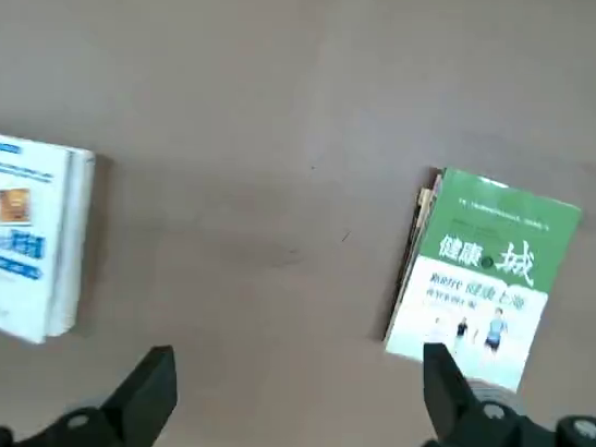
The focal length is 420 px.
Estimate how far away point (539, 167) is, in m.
0.545
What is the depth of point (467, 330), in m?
0.523
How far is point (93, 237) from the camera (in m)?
0.551
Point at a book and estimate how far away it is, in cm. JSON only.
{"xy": [33, 184], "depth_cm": 51.2}
